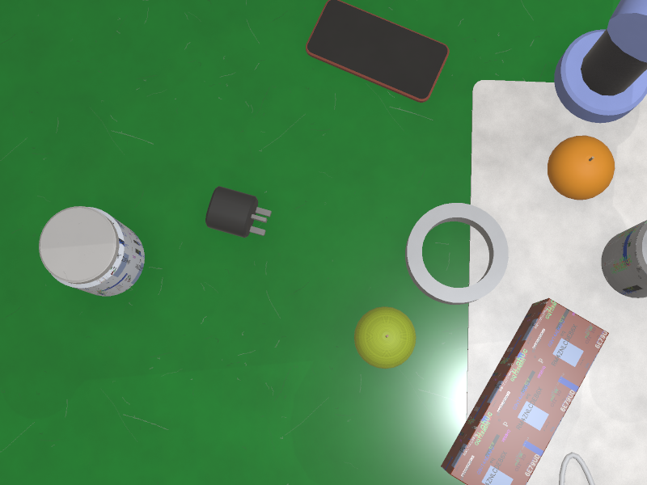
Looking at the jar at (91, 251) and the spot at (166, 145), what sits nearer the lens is the jar at (91, 251).
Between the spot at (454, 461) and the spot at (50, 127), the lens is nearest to the spot at (454, 461).
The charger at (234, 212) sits 84.5 cm from the camera.
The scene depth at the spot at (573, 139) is 84.0 cm.
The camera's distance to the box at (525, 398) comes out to 78.0 cm.
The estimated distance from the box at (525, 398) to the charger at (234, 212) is 34.9 cm.
